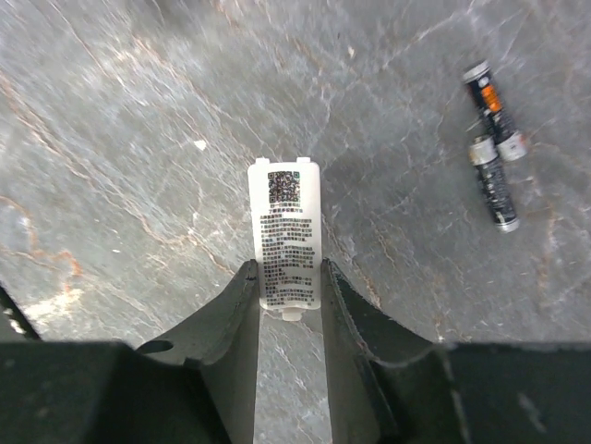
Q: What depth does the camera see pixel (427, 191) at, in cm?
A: 17.6 cm
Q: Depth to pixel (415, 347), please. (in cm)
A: 7.1 cm
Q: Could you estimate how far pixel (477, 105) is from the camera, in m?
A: 0.160 m
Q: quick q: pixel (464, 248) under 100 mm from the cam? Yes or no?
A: No
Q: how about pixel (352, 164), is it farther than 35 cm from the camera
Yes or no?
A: No
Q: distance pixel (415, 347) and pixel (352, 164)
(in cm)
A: 11.3 cm
